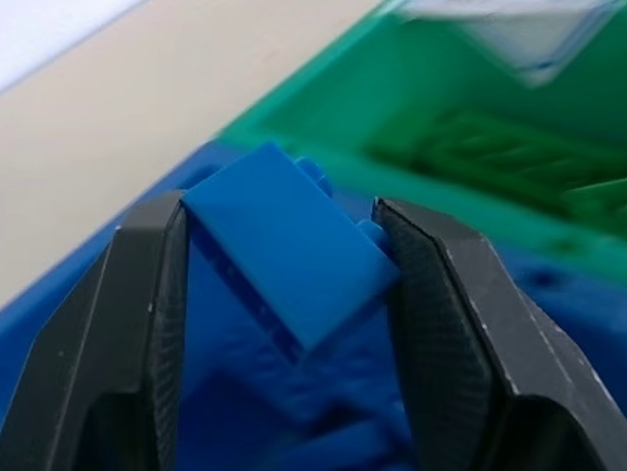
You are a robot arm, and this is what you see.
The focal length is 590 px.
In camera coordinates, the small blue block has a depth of 90 mm.
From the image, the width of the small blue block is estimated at 20 mm.
